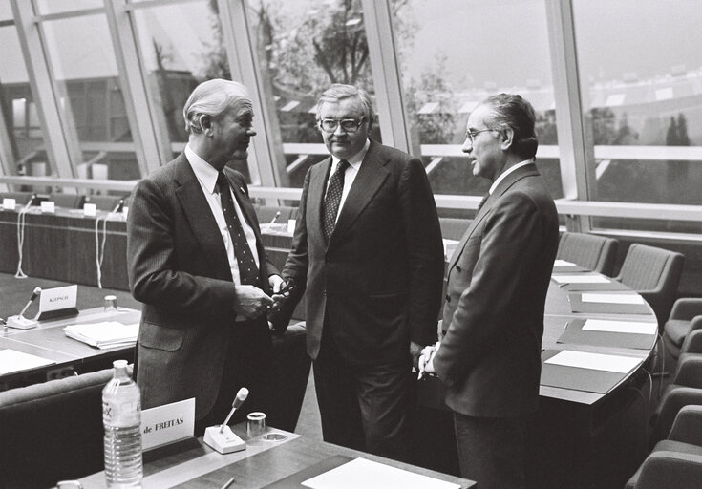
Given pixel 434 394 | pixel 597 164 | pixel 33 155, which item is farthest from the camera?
pixel 33 155

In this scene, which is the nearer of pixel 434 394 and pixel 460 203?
pixel 434 394

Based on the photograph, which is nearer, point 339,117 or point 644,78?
point 339,117

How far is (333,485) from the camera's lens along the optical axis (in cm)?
183

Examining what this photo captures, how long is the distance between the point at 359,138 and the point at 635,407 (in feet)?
8.31

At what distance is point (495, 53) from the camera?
7492 millimetres

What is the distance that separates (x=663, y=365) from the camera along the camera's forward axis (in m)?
4.71

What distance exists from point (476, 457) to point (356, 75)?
6480mm

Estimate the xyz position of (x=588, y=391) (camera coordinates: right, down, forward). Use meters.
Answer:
(0.81, 0.50, 2.72)

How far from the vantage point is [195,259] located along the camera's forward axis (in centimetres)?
258

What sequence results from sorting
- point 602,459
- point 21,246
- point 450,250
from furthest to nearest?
1. point 21,246
2. point 450,250
3. point 602,459

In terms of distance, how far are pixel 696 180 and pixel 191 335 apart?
5.38 meters

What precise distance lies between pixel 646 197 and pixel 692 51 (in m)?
1.26

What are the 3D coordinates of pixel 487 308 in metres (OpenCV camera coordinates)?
(0.39, 0.19, 2.31)

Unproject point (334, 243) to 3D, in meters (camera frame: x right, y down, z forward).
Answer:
(-0.06, -0.01, 2.88)

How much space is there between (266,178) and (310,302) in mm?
6355

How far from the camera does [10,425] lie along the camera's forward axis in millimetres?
2248

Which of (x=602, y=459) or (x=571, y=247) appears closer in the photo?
(x=602, y=459)

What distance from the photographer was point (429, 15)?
25.7ft

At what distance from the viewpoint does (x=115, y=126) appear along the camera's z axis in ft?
36.0

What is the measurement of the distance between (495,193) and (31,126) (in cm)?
1115

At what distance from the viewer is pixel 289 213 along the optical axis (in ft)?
25.6

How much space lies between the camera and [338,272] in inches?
114
